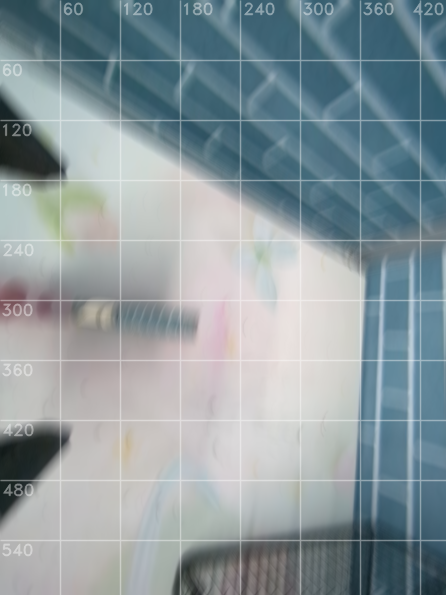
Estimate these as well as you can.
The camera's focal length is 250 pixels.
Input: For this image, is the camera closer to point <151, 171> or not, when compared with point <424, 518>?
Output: Yes.
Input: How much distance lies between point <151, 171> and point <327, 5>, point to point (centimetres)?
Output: Approx. 18.6 cm.
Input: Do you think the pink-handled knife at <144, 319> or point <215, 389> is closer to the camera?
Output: The pink-handled knife at <144, 319>.
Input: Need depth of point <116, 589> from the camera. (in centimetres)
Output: Approx. 19.1 cm.
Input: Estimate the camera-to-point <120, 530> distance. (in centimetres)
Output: Approx. 19.8 cm.
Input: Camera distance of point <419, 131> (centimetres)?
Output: Approx. 29.7 cm.
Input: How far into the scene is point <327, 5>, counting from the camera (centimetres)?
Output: Approx. 21.1 cm.
